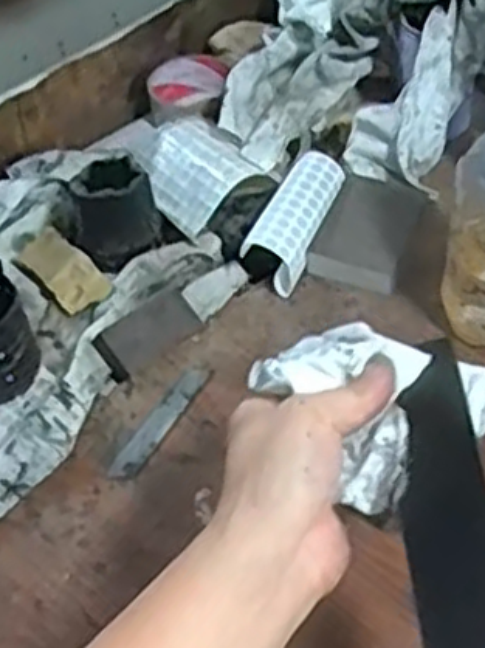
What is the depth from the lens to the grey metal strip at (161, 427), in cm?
65.3
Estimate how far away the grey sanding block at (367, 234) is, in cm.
74.9
